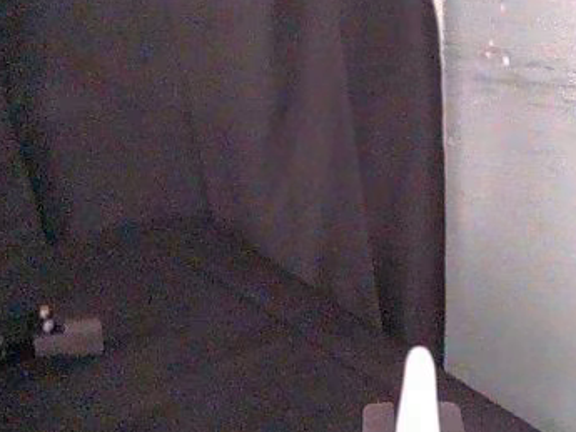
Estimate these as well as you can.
<question>Need depth of the surface at (211, 2) from the camera.</question>
<answer>75.8 centimeters.</answer>
<question>So how far away from us is the surface at (157, 150) in this picture?</question>
<answer>81.8 centimeters.</answer>
<question>Tell me the distance from the viewpoint to the surface at (424, 339).</question>
<answer>93.1 centimeters.</answer>
<question>Report the point-to-point distance between the surface at (429, 424) and the surface at (298, 125).</question>
<answer>70.9 centimeters.</answer>
